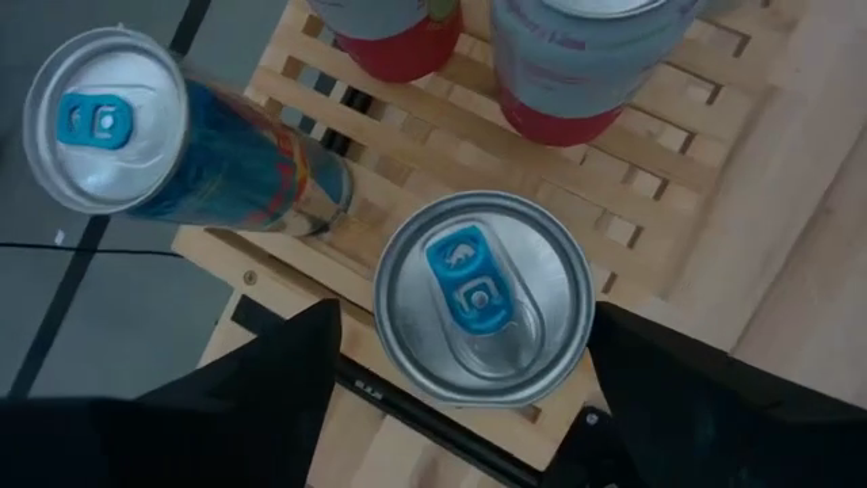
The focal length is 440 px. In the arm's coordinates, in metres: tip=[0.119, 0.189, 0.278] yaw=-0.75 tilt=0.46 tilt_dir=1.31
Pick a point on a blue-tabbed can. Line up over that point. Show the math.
Blue-tabbed can: at (484, 298)
Spot straight below the gripper: (476, 324)
Error right in the picture ≈ 0.003 m
Error up in the picture ≈ 0.007 m
Picture right, in the arm's axes = (cos(yaw), sin(yaw)) = (cos(-0.75), sin(-0.75)) = (0.732, -0.682)
Picture up, in the arm's axes = (-sin(yaw), cos(yaw)) = (0.682, 0.732)
Move = error right × picture right + error up × picture up = 0.003 × (0.732, -0.682) + 0.007 × (0.682, 0.732) = (0.007, 0.003) m
Goal = tip + move = (0.119, 0.189) + (0.007, 0.003) = (0.126, 0.192) m
Distance to move = √(0.007² + 0.003²) = 0.008 m
Lined up before the move (within 0.02 m)? 0.008 < 0.02, so yes
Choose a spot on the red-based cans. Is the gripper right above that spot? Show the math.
Red-based cans: at (569, 68)
Spot straight below the gripper: (476, 324)
Error right in the picture ≈ 0.025 m
Error up in the picture ≈ 0.076 m
Picture right, in the arm's axes = (cos(yaw), sin(yaw)) = (cos(-0.75), sin(-0.75)) = (0.732, -0.682)
Picture up, in the arm's axes = (-sin(yaw), cos(yaw)) = (0.682, 0.732)
Move = error right × picture right + error up × picture up = 0.025 × (0.732, -0.682) + 0.076 × (0.682, 0.732) = (0.070, 0.039) m
Goal = tip + move = (0.119, 0.189) + (0.070, 0.039) = (0.189, 0.228) m
Distance to move = √(0.070² + 0.039²) = 0.080 m
Lined up (within 0.02 m)? 0.080 ≥ 0.02, so no
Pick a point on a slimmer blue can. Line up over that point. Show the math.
Slimmer blue can: at (178, 136)
Spot straight below the gripper: (476, 324)
Error right in the picture ≈ -0.080 m
Error up in the picture ≈ 0.051 m
Picture right, in the arm's axes = (cos(yaw), sin(yaw)) = (cos(-0.75), sin(-0.75)) = (0.732, -0.682)
Picture up, in the arm's axes = (-sin(yaw), cos(yaw)) = (0.682, 0.732)
Move = error right × picture right + error up × picture up = -0.080 × (0.732, -0.682) + 0.051 × (0.682, 0.732) = (-0.024, 0.092) m
Goal = tip + move = (0.119, 0.189) + (-0.024, 0.092) = (0.095, 0.281) m
Distance to move = √((-0.024)² + 0.092²) = 0.095 m
Lined up before the move (within 0.02 m)? 0.095 ≥ 0.02, so no
